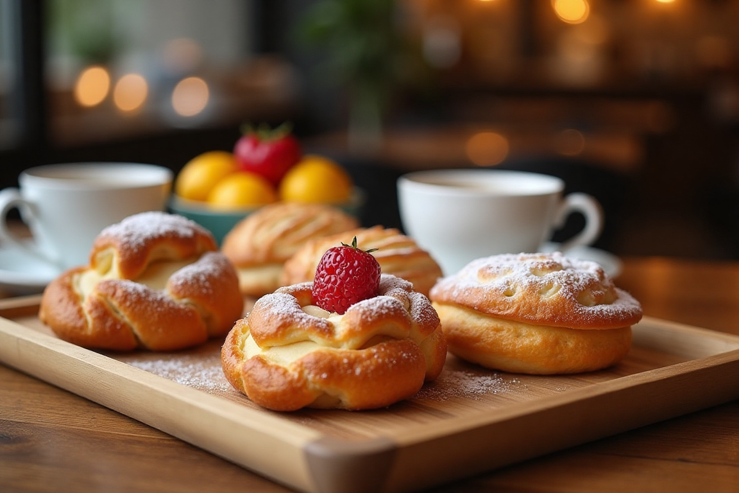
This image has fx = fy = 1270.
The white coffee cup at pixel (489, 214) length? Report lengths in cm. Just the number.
11.3

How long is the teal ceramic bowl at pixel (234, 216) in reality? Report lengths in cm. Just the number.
11.8

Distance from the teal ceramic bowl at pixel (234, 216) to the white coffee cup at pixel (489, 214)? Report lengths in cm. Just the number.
16.2

